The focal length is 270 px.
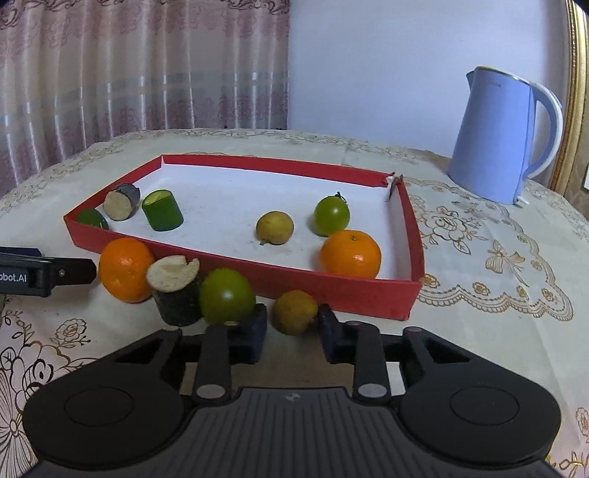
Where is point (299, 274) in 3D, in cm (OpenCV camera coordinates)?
(0.4, 1.7, 15.8)

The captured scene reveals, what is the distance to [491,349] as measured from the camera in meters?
0.144

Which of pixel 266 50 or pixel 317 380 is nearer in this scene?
pixel 317 380

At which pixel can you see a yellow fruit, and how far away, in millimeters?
(274,228), 220 millimeters

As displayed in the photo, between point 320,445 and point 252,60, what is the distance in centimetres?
135.0

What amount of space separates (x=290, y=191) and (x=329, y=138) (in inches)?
12.93

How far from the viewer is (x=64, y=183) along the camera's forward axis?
0.363 meters

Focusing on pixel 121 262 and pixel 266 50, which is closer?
pixel 121 262

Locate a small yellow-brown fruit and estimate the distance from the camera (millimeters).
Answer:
(295, 311), 150 millimeters

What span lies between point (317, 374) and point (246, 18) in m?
1.344

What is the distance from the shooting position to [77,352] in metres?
0.125

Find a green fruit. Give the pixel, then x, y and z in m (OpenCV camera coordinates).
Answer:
(331, 215), at (0.034, -0.025, 0.233)

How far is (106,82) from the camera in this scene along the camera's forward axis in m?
0.668

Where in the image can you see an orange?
[125, 268]

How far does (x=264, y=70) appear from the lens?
1116 mm

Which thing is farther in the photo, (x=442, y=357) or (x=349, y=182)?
(x=349, y=182)

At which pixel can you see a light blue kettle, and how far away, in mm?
(504, 136), 322 mm

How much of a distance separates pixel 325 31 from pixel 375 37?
24.0cm

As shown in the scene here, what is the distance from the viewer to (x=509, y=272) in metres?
0.212

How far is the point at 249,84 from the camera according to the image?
3.620ft

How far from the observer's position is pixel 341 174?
0.312 meters

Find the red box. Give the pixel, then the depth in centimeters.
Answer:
(331, 287), 16.1 centimeters

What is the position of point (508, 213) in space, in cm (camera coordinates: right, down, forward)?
(34.4, -4.9, 33.7)
